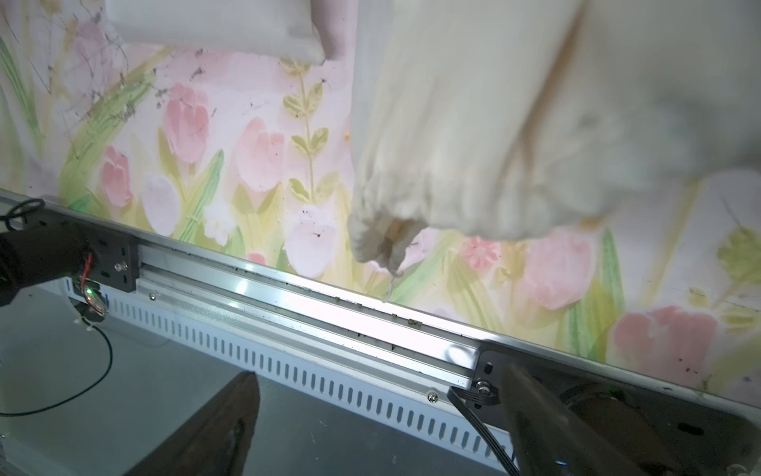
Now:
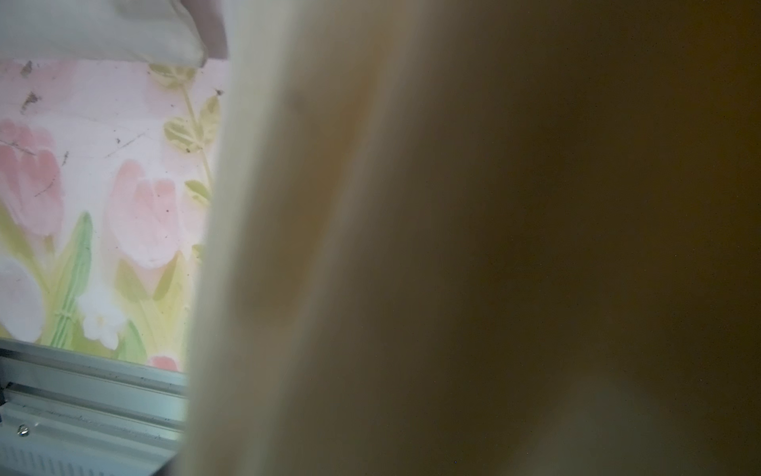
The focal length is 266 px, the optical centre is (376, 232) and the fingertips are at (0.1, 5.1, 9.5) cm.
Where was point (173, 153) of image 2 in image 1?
[286, 117]
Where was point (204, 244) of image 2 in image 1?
[297, 179]
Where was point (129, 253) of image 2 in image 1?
[245, 180]
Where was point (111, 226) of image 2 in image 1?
[236, 160]
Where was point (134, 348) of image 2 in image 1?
[237, 246]
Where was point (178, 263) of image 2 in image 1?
[277, 190]
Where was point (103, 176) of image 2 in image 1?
[237, 127]
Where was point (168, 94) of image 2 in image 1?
[289, 78]
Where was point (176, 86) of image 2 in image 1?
[296, 73]
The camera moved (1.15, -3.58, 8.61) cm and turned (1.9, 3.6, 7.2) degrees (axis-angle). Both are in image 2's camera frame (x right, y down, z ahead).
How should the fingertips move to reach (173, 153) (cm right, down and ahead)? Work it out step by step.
Same point in image 1: (286, 117)
Lens distortion: small
Corrected for the turn = (286, 117) rotated by (-1.9, -3.6, -7.2) degrees = (255, 138)
Shift in x = 255 - 173 = 82 px
Pixels from centre = 255 - 376 = -121 px
Depth = (focal length * move right - pixels from centre * move ahead) / shift = (266 * 1.15 - (-121) * 8.61) / 82 = (305.9 - (-1041.81)) / 82 = 1347.71 / 82 = 16.4 cm
Right of the camera: about -12.5 cm
Down from the camera: about -4.5 cm
Offset = (right, down, depth) - fingertips = (-12.5, -4.5, 16.4) - (0.1, 5.1, 9.5) = (-12.6, -9.6, 6.9) cm
Between the fingers? no
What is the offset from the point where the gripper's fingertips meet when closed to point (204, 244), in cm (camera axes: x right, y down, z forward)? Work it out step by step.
Same point in image 1: (297, 179)
Lens distortion: small
Corrected for the turn = (297, 179) rotated by (-1.9, -3.6, -7.2) degrees = (273, 199)
Shift in x = 273 - 204 = 69 px
Pixels from centre = 273 - 376 = -103 px
Depth = (focal length * move right - pixels from centre * move ahead) / shift = (266 * 1.15 - (-103) * 8.61) / 69 = (305.9 - (-886.83)) / 69 = 1192.73 / 69 = 17.3 cm
Right of the camera = (x - centre x) * depth / focal length = (204 - 376) * 17.3 / 266 = -11.2 cm
Down from the camera = (y - centre y) * depth / focal length = (244 - 232) * 17.3 / 266 = 0.8 cm
Offset = (right, down, depth) - fingertips = (-11.2, 0.8, 17.3) - (0.1, 5.1, 9.5) = (-11.3, -4.3, 7.8) cm
Between the fingers? no
